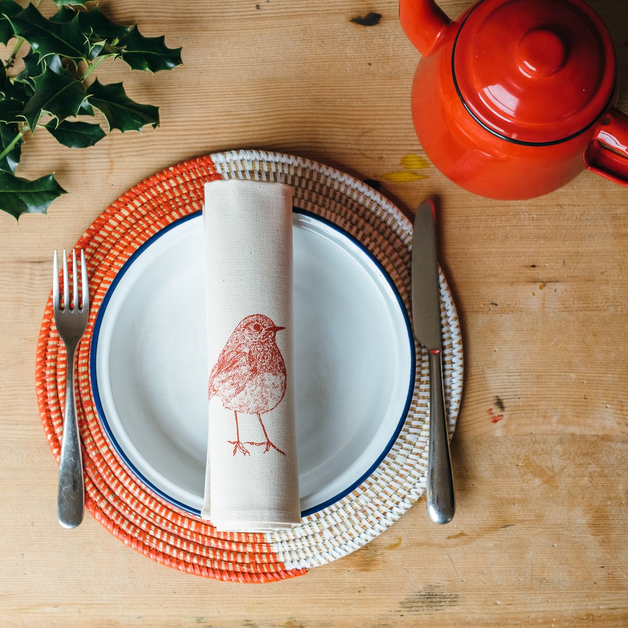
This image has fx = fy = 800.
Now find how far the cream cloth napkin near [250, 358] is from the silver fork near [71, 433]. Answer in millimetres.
approx. 156 mm
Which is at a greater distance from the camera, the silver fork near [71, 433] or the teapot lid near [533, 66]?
the silver fork
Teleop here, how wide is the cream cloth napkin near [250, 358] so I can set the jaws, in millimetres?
approx. 55 mm
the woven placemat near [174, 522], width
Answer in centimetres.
approx. 31.4 cm
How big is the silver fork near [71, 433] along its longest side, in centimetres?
approx. 20.2 cm
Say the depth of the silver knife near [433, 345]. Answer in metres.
approx. 0.587 m
